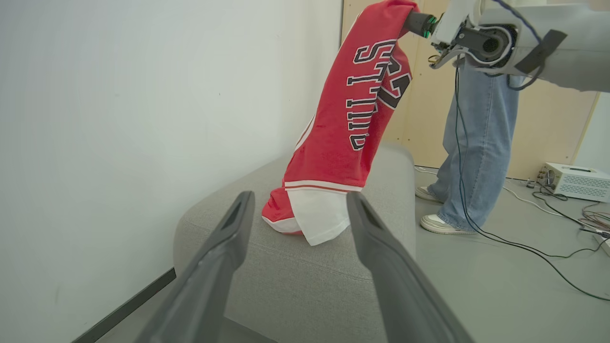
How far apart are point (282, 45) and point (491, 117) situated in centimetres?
100.5

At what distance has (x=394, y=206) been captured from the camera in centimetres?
61.6

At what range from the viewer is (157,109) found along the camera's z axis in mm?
681

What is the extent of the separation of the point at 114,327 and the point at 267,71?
3.774ft

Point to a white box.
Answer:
(576, 178)

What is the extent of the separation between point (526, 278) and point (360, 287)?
83.5cm

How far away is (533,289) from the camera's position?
75.5cm

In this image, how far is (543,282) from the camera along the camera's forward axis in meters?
0.784

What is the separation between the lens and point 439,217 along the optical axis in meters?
1.091

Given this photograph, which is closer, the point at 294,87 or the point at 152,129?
the point at 152,129

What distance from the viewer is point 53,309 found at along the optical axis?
0.519 metres

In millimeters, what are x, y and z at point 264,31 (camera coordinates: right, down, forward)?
(-183, -689, 1040)

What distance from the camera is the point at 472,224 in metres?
1.012

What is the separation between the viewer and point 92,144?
0.549 m

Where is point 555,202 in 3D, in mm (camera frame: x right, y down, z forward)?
(1565, 129, 1346)

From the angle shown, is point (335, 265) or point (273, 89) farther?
point (273, 89)

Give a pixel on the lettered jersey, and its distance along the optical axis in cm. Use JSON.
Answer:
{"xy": [352, 109], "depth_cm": 37.5}

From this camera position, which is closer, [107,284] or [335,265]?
[335,265]

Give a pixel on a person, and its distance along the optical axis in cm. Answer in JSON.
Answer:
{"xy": [472, 143], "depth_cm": 87.6}

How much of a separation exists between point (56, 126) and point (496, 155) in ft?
4.293
